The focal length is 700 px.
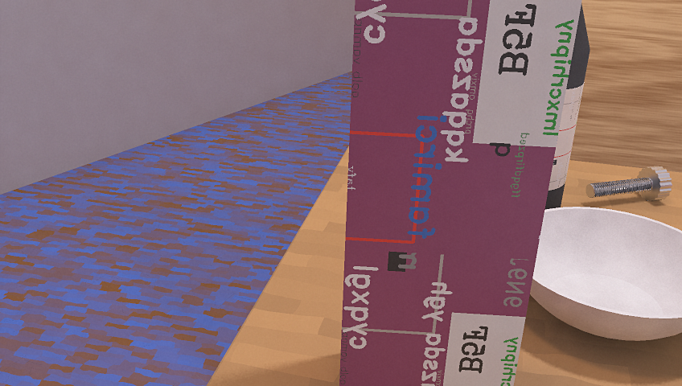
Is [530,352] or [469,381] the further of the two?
[530,352]

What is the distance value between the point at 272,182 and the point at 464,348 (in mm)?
2430

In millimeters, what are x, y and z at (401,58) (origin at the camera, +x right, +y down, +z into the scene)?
(21, -47, 246)

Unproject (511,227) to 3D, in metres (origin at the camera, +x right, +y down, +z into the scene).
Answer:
(0.066, 0.013, 0.272)

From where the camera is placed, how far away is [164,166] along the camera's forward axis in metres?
2.81

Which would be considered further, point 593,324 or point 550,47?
point 593,324

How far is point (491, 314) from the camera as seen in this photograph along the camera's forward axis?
29.0 cm

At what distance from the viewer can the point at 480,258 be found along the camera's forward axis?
0.915 feet

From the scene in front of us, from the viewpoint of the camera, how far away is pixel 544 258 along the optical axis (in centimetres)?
46.8

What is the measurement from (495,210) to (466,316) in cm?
5.0

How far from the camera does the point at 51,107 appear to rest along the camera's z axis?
2.60 metres

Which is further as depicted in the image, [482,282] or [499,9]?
[482,282]

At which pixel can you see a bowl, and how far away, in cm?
[610, 273], 47.0 cm

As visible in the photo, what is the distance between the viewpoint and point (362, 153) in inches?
10.34

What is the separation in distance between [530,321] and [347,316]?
0.17 meters

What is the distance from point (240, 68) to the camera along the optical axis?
3.36m

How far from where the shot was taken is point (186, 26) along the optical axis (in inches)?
118.72
